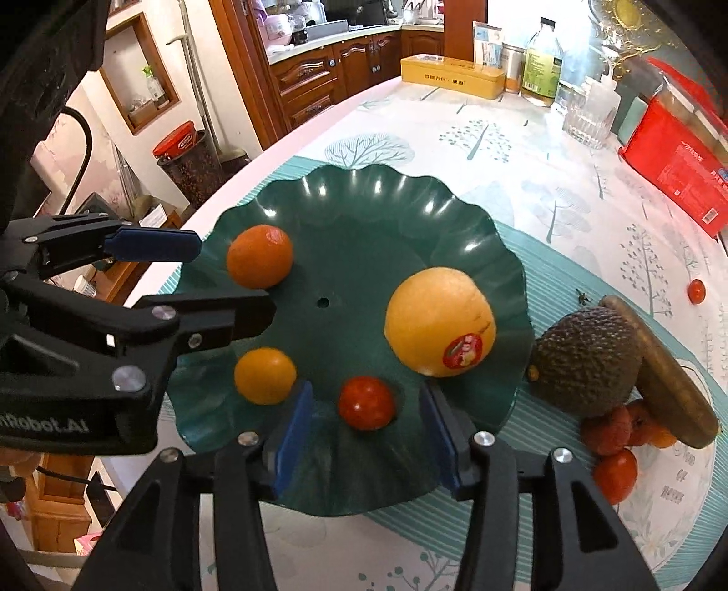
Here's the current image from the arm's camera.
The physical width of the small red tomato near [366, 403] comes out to 2.9 cm.
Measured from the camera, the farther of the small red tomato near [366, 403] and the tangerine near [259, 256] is the tangerine.
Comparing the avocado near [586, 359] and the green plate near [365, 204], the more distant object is the green plate.
